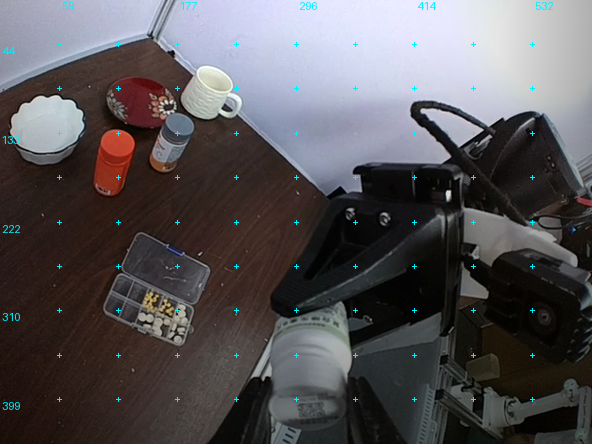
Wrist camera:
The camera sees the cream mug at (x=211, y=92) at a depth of 59.4 centimeters.
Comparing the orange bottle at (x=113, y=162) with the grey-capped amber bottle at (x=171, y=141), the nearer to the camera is the orange bottle.
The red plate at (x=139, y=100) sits 55.4 centimeters from the camera.
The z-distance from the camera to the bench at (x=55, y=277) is 33.8 centimeters.
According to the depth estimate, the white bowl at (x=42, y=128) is 38.7 centimeters from the camera.
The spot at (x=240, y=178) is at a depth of 64.6 centimeters.
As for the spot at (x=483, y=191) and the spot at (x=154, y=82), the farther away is the spot at (x=154, y=82).
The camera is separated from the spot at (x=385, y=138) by 70.7 centimeters.
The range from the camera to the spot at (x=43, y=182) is 37.2 centimeters.
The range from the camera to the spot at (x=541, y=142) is 14.7 centimeters.
